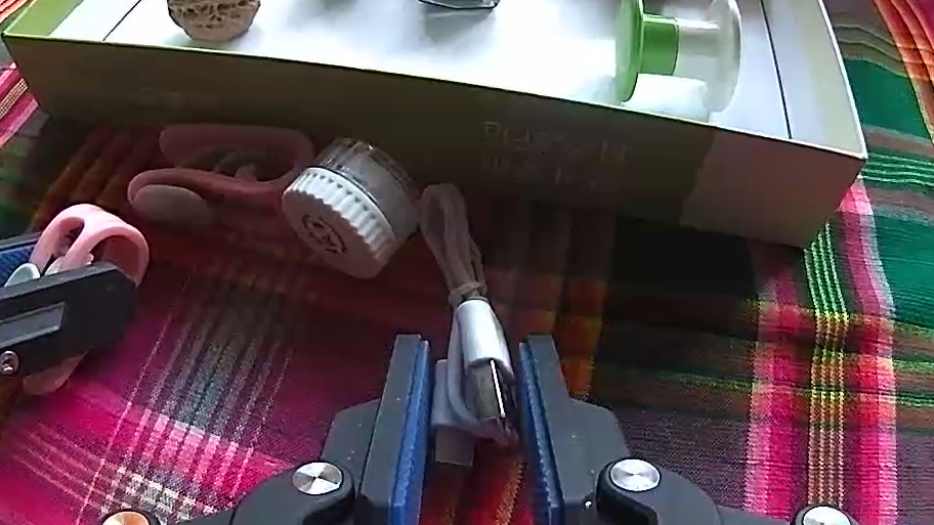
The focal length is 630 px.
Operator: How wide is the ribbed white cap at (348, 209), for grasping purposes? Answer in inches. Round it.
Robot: roughly 1 inch
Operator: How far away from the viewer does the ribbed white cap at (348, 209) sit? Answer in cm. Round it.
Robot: 12 centimeters or so.
